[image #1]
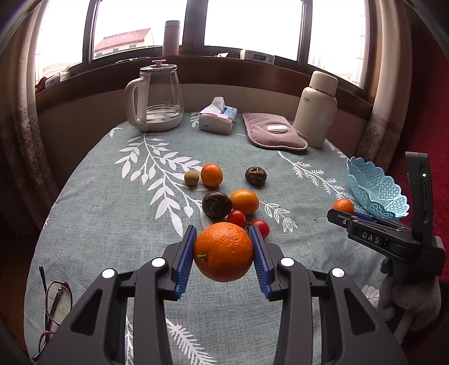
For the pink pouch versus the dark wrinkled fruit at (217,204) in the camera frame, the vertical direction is up.
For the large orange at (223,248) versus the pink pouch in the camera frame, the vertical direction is down.
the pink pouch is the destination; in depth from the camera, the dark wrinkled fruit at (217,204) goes farther
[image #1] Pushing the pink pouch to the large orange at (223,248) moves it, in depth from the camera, closer
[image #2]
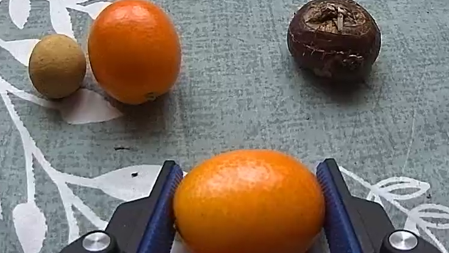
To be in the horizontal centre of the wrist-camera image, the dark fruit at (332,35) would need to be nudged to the left.
